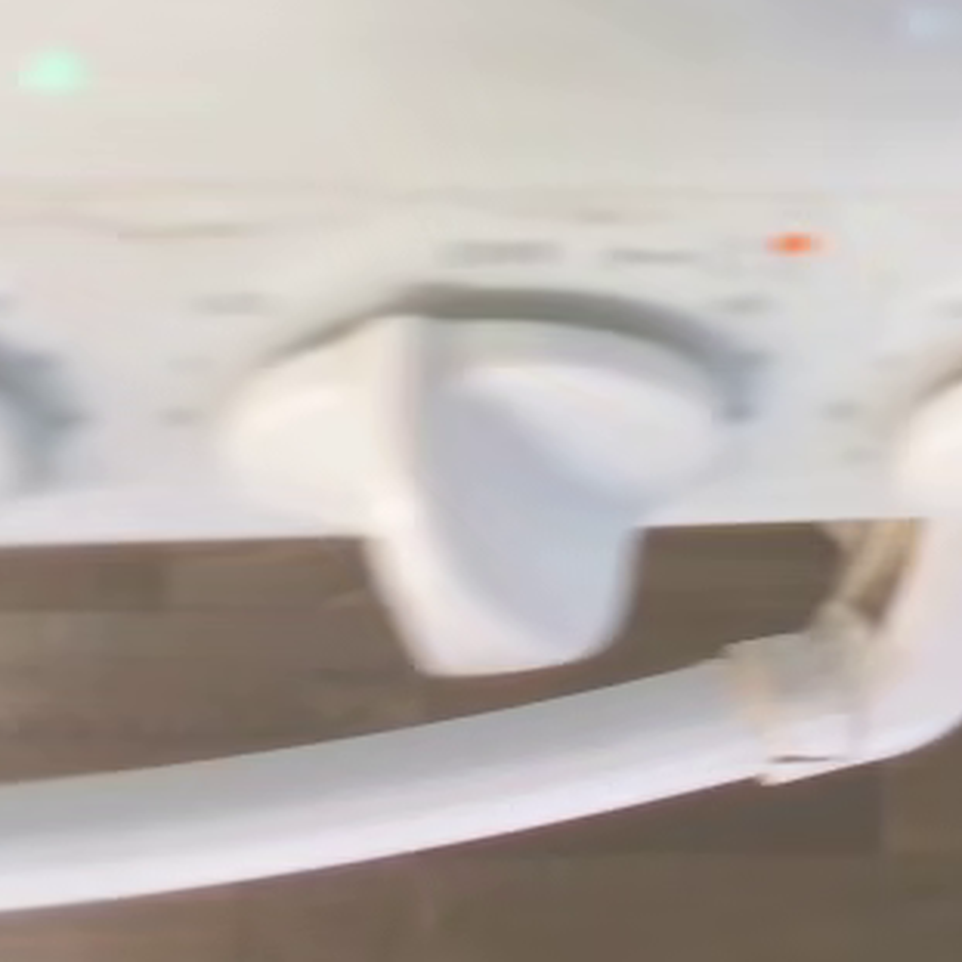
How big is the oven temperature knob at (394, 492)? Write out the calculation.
True span ≈ 4.1 cm
Edges: (246, 486), (657, 504)
Span in the image = √((657 − 246)² + (504 − 486)²) = 411 px
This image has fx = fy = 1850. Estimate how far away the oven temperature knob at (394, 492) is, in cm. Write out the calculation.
Distance = focal length × true span / span in the image = 1850 × 4.1 / 411 = 18.5 cm
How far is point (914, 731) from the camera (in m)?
0.279
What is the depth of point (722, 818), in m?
1.076
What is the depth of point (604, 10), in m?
0.138
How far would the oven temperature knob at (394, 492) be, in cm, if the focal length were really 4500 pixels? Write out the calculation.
Distance = focal length × true span / span in the image = 4500 × 4.1 / 411 = 44.9 cm
